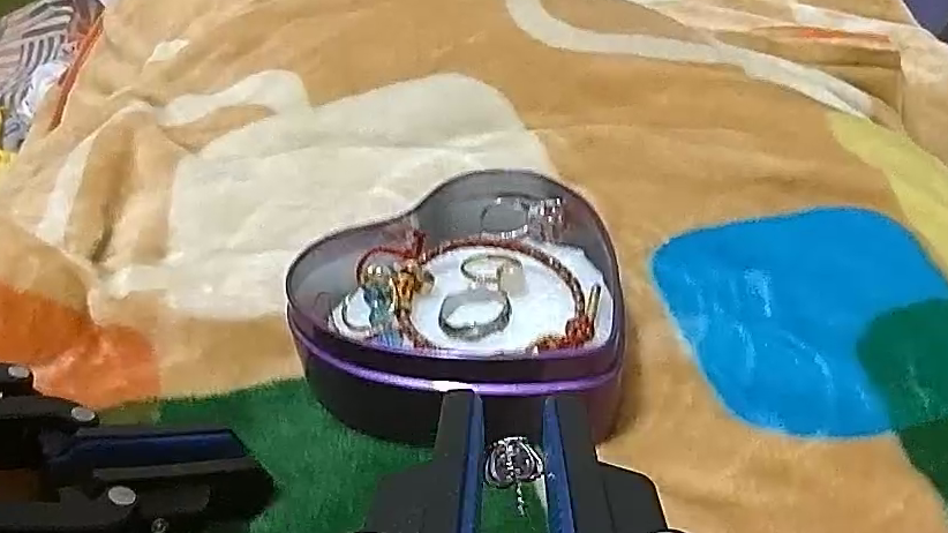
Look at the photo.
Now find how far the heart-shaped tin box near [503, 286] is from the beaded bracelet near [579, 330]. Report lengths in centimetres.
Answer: 3.4 cm.
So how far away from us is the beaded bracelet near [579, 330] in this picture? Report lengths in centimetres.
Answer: 19.2 cm.
